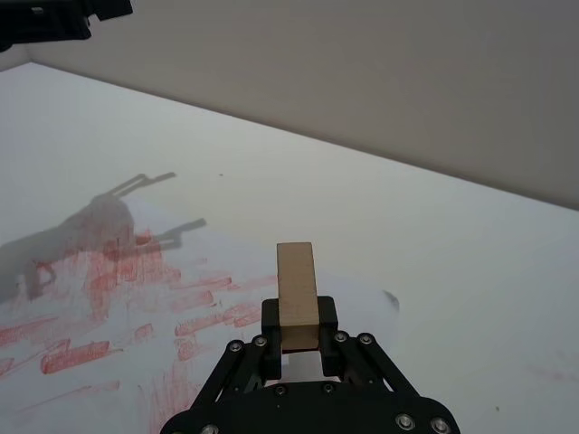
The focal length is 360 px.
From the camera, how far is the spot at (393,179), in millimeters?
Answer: around 364 mm
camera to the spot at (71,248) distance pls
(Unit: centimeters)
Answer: around 31.4 cm
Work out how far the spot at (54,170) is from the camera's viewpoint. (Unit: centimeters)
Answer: around 39.3 cm
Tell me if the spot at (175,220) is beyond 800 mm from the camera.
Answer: nope
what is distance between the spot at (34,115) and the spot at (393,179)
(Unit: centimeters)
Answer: around 48.2 cm
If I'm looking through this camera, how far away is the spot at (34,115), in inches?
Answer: around 19.0 in
